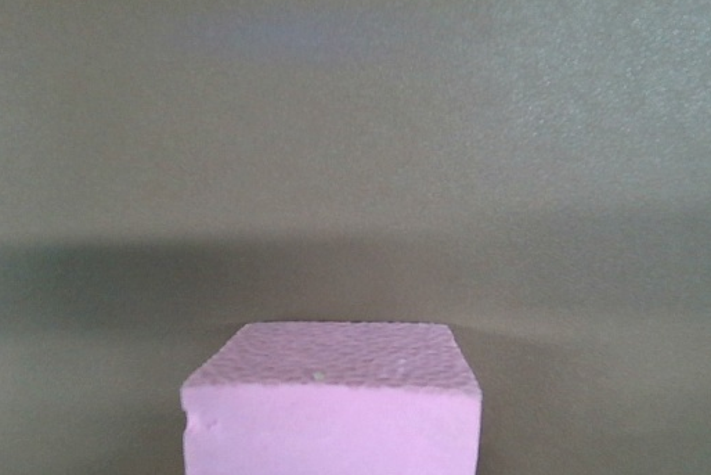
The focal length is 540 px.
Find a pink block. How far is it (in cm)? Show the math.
Position in the image: (340, 427)
Edges: (186, 431), (479, 426)
Apparent size = √((479 - 186)² + (431 - 426)²) = 293 px
Physical size ≈ 5.5 cm
Depth = focal length · physical size / apparent size = 540 · 5.5 / 293 = 10.1 cm
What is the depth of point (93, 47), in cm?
15.1
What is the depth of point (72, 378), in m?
0.172
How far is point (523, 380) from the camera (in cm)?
16.3
